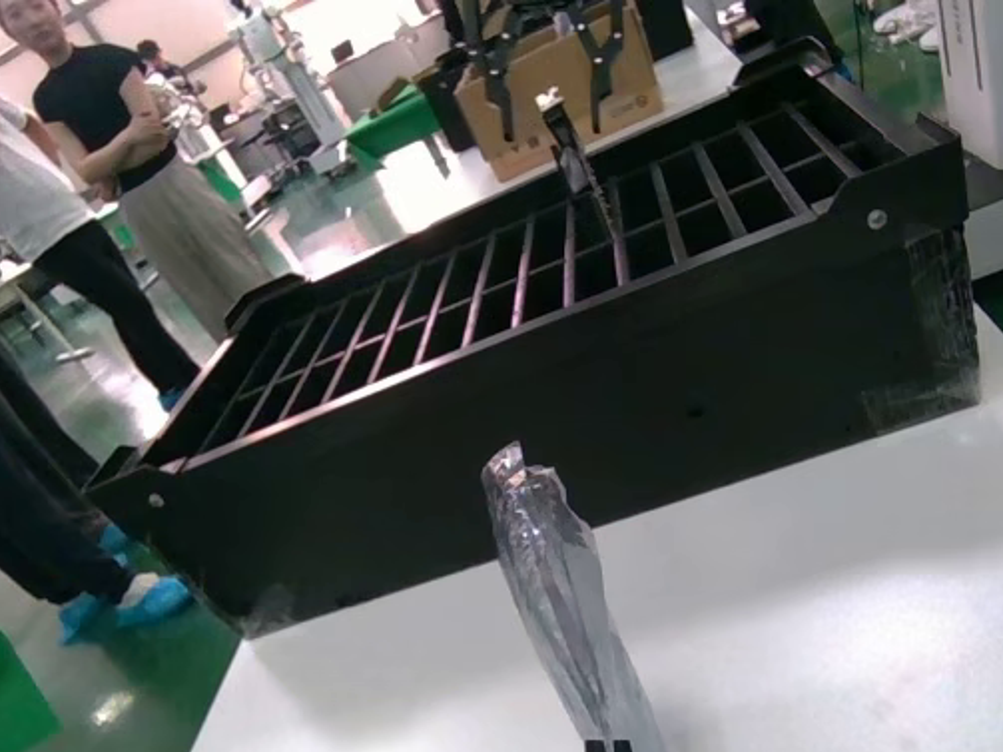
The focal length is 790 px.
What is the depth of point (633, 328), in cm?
44.6
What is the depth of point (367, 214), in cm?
518.3
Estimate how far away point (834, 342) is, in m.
0.449
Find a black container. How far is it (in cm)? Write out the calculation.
Position in the image: (772, 318)
Opposite edges: (94, 485), (963, 200)
Apparent size = √((963 − 94)² + (485 − 200)²) = 915 px
Actual size ≈ 54.9 cm
Depth = focal length × actual size ÷ apparent size = 790 × 54.9 ÷ 915 = 47.4 cm
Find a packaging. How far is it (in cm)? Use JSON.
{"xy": [547, 60], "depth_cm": 122.0}
